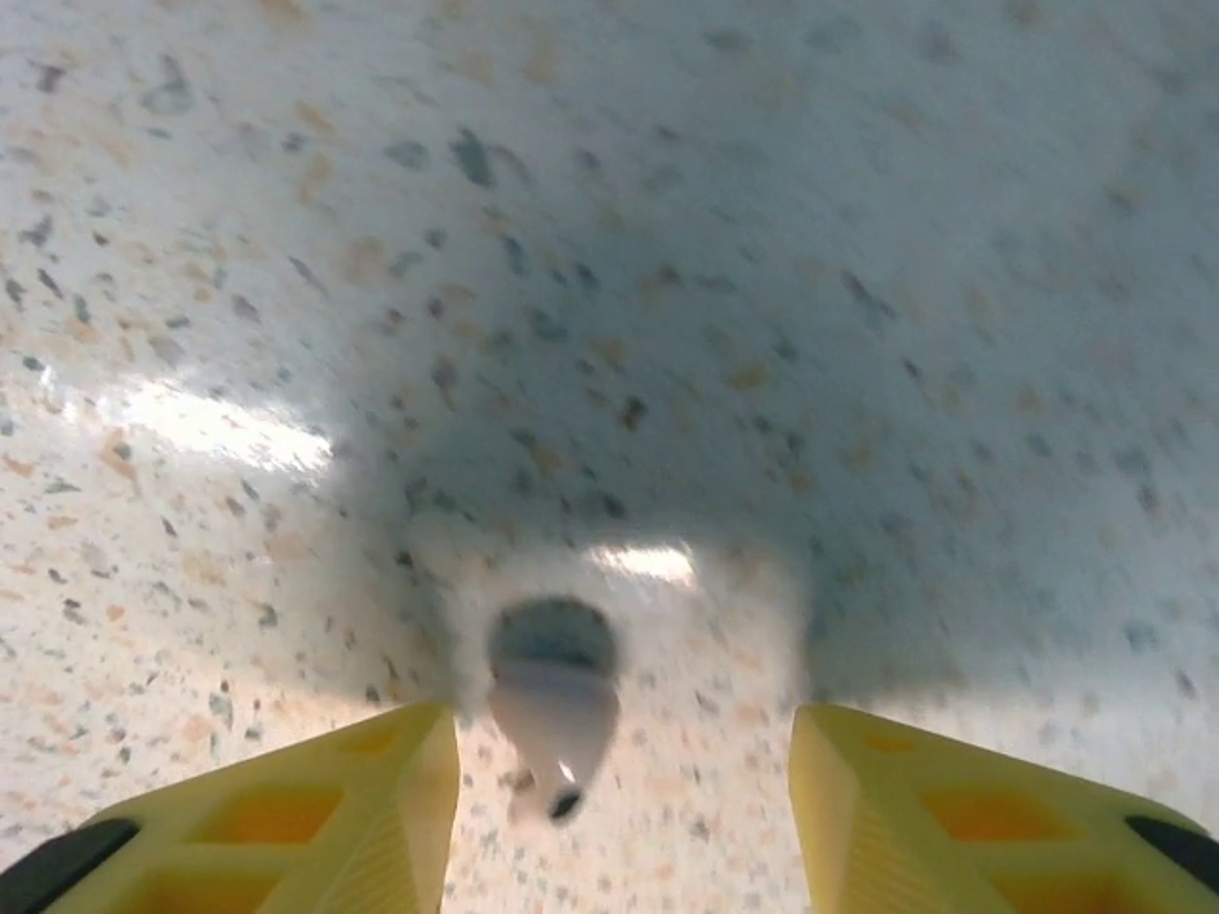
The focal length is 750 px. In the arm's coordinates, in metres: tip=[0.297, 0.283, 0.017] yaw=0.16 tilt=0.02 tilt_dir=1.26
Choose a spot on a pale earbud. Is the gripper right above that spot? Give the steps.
Pale earbud: pixel (553, 707)
Going straight down, the gripper lands at: (623, 730)
Offset right in the picture ≈ -0.009 m
Offset up in the picture ≈ 0.005 m
Picture right, in the arm's axes = (cos(yaw), sin(yaw)) = (cos(0.16), sin(0.16)) = (0.987, 0.159)
Picture up, in the arm's axes = (-sin(yaw), cos(yaw)) = (-0.159, 0.987)
Move = offset right × picture right + offset up × picture up = -0.009 × (0.987, 0.159) + 0.005 × (-0.159, 0.987) = (-0.010, 0.004) m
Goal = tip + move = (0.297, 0.283) + (-0.010, 0.004) = (0.287, 0.287) m
Length of the move = √((-0.010)² + 0.004²) = 0.011 m
Lined up (within 0.02 m)? 0.011 < 0.02, so yes
